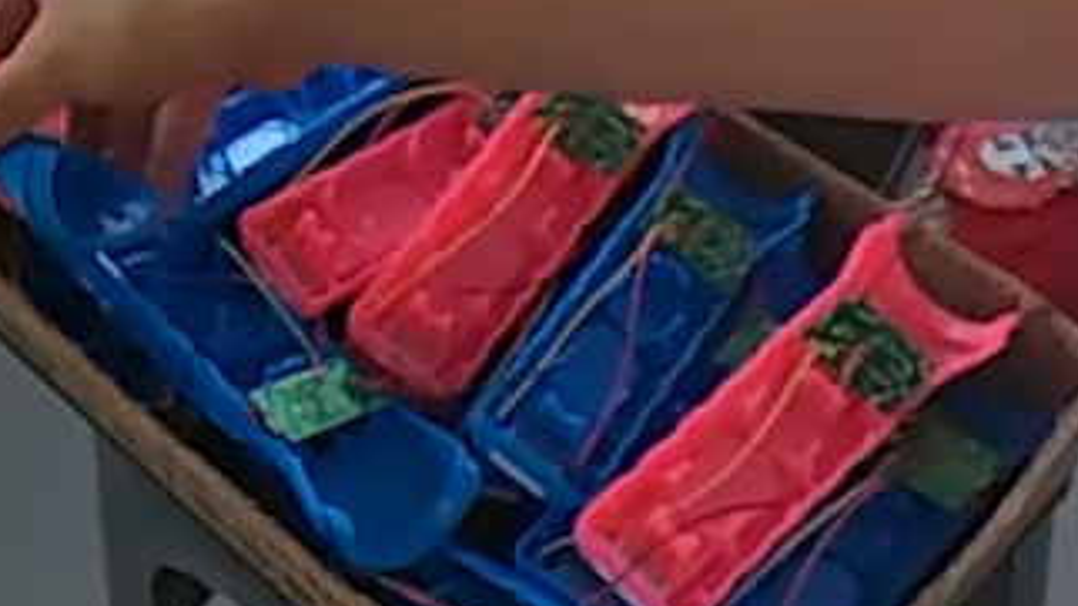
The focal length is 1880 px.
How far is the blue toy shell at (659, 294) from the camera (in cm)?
60.9
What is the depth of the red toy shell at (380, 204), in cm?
65.1
